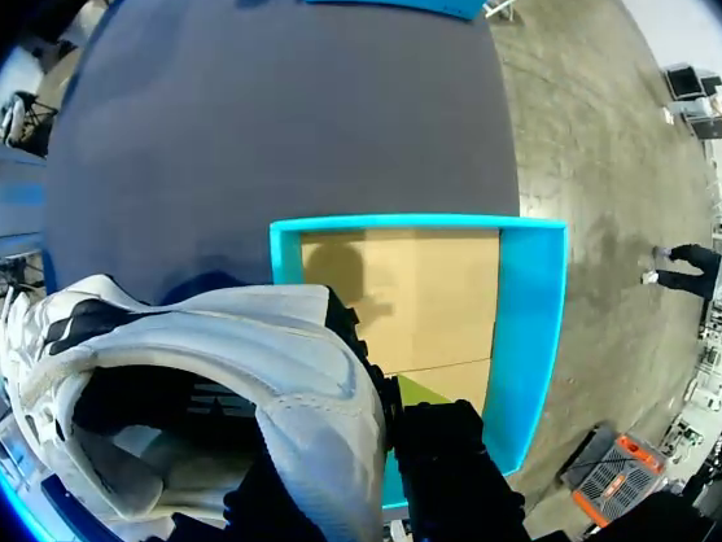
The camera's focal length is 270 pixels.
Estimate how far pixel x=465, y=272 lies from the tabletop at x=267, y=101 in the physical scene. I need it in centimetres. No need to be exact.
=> Roughly 38 centimetres in a straight line.
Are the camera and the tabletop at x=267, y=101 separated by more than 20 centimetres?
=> Yes.
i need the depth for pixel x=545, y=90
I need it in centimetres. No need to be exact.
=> It's about 112 centimetres away.
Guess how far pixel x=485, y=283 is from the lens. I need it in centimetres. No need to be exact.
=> It's about 38 centimetres away.
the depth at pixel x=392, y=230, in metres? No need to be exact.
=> The depth is 0.35 metres.
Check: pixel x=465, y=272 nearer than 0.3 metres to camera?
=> No.
